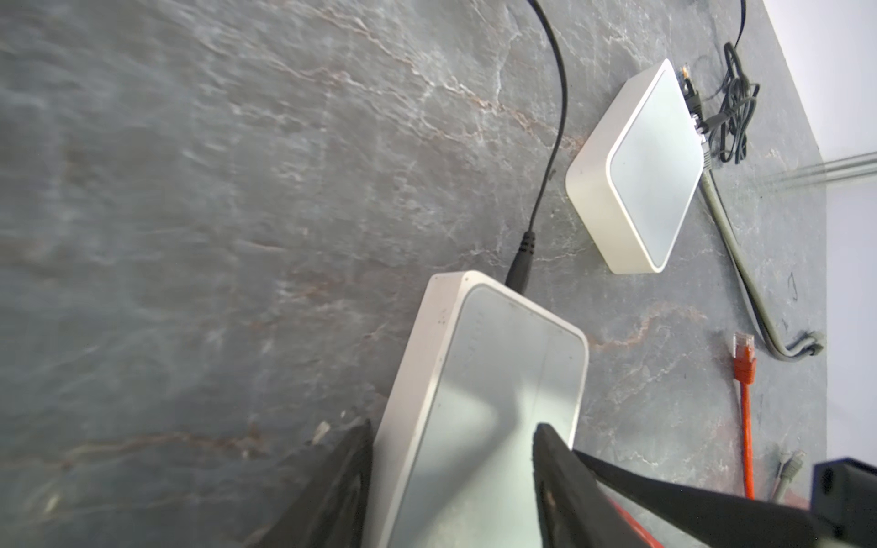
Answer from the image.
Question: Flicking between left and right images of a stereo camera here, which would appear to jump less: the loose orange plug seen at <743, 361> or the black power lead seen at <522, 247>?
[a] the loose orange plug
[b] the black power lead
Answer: [a] the loose orange plug

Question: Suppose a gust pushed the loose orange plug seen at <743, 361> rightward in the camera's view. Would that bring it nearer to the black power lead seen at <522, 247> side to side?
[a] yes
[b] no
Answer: [b] no

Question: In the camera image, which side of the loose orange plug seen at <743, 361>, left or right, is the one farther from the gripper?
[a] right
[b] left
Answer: [a] right

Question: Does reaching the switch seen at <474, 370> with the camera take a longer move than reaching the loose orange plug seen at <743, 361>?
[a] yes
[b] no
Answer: [b] no

